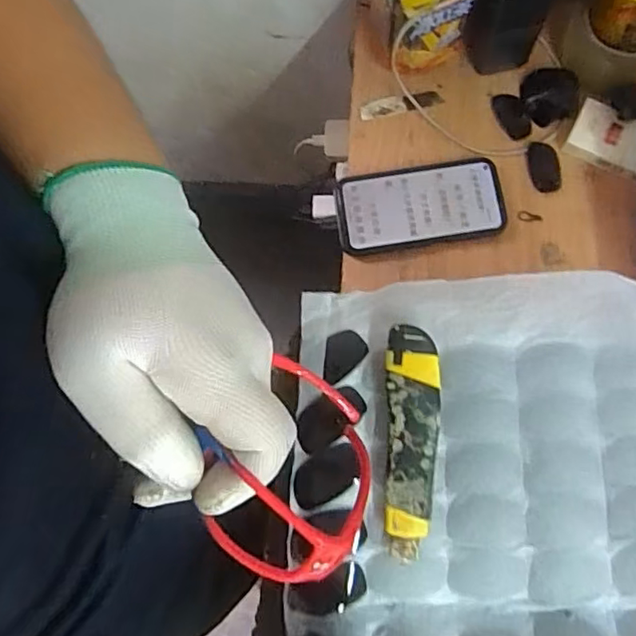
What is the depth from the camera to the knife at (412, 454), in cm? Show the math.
Edge pixels: (410, 324), (410, 558)
Real span across the line of sight ≈ 16.6 cm
Apparent span = 558 - 324 = 234 px
Focal length ≈ 560 px
Distance = focal length * real span / apparent span = 560 * 16.6 / 234 = 39.7 cm
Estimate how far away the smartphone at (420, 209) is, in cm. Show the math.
Edge pixels: (337, 220), (502, 193)
Real span across the line of sight ≈ 16.6 cm
Apparent span = sqrt((502 - 337)^2 + (220 - 193)^2) = 167 px
Distance = focal length * real span / apparent span = 560 * 16.6 / 167 = 55.7 cm
